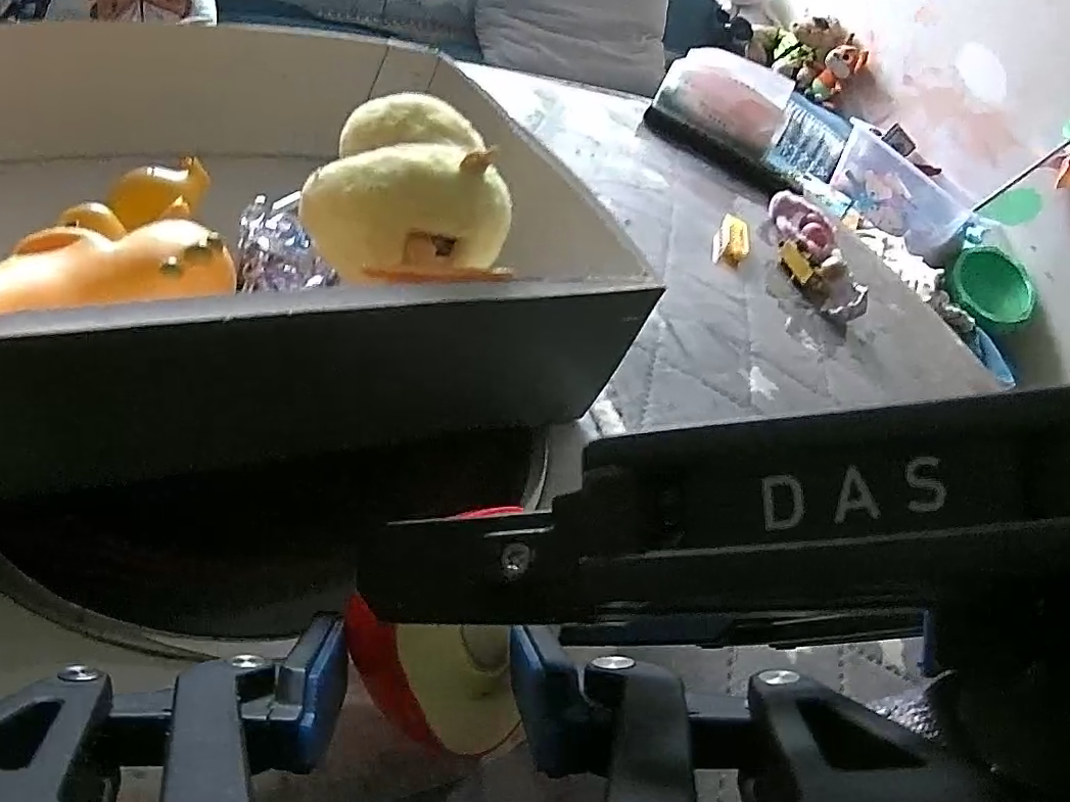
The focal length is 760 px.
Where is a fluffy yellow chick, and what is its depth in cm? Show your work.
Position in the image: (411, 194)
Endpoints: (302, 190), (505, 182)
Apparent size = sqrt((505 - 302)**2 + (190 - 182)**2) = 203 px
Real size ~ 6.2 cm
Depth = focal length * real size / apparent size = 760 * 6.2 / 203 = 23.2 cm
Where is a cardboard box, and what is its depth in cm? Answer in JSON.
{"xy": [181, 382], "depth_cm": 17.7}
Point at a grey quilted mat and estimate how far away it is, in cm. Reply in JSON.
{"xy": [712, 299], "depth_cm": 40.2}
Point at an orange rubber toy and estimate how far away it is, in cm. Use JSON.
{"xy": [98, 269], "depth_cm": 18.3}
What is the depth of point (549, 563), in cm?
10.1
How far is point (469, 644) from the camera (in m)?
0.148
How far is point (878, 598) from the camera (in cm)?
7.5
